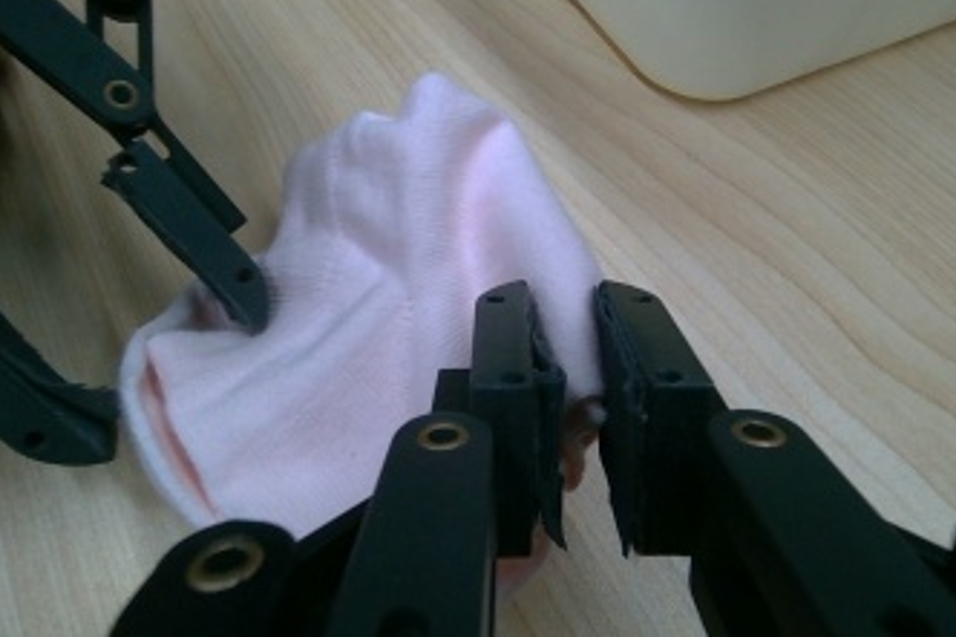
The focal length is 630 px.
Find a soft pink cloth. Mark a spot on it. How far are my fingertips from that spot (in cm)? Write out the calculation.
Where the fingertips would meet: at (561, 327), depth ≈ 11.2 cm
Soft pink cloth: at (424, 217), depth ≈ 9.9 cm
Forward = object depth - fingertip depth = 9.9 - 11.2 = -1.3 cm
Right of the fingertips ≈ -2.3 cm
Down from the fingertips ≈ -1.8 cm
Total distance = sqrt(forward^2 + right^2 + down^2) = sqrt((-1.3)^2 + (-2.3)^2 + (-1.8)^2) = 3.2 cm
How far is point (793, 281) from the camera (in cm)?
15.8
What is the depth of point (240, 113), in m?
0.174
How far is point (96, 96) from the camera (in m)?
0.106
